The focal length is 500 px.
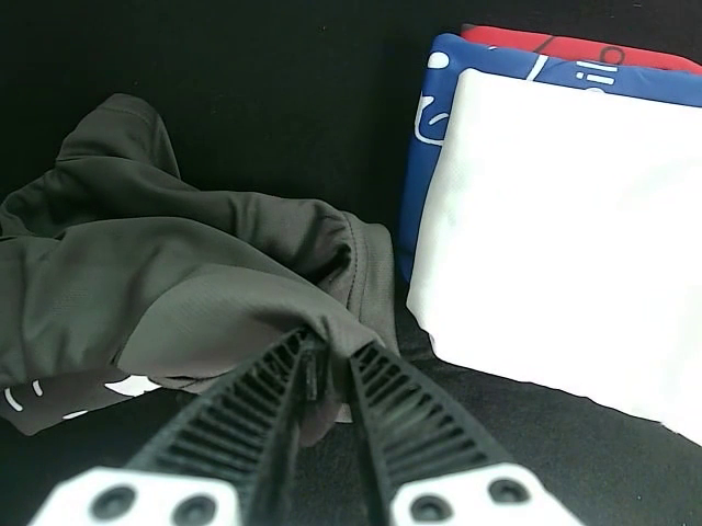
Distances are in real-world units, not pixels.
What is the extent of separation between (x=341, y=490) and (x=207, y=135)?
217mm

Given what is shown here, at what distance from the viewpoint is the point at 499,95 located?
24.2cm

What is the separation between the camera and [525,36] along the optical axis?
28.2cm

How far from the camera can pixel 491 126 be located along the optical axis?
24.1 cm

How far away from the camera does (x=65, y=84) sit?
0.297m

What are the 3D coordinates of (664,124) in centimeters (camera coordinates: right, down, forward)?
(14.9, -6.1, 23.4)

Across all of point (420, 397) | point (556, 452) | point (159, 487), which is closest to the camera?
point (159, 487)

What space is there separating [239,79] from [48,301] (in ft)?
0.554

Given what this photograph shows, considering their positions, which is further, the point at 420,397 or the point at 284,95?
the point at 284,95

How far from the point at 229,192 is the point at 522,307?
16.0 cm

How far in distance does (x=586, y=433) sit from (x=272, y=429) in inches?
9.94

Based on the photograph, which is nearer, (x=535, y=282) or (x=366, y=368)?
(x=366, y=368)

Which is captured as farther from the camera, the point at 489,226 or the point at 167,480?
the point at 489,226

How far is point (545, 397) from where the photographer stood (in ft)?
0.941

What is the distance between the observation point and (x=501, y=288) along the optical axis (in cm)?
23.1

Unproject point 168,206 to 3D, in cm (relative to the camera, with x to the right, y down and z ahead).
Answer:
(-9.2, -2.5, 26.1)

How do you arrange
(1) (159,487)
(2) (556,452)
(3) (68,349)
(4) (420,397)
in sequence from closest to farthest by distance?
1. (1) (159,487)
2. (4) (420,397)
3. (3) (68,349)
4. (2) (556,452)

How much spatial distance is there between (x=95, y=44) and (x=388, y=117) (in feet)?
0.598

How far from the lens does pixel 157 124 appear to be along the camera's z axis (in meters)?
0.294

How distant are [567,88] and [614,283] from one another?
0.096m

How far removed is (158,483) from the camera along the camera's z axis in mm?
76

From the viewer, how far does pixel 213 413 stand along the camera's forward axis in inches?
3.72

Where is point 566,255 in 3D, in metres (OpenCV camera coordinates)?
(0.103, 0.000, 0.233)
